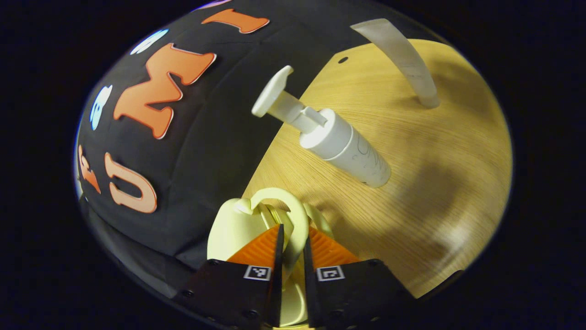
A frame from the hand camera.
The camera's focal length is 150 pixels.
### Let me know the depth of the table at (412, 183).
18.4 cm

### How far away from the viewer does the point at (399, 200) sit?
19.1 cm

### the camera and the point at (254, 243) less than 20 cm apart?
yes

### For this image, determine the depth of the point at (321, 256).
8.3 cm

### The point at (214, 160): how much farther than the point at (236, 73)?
12.9 cm

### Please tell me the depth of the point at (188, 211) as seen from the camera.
52.4 cm

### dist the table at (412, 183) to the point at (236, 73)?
58.7 cm

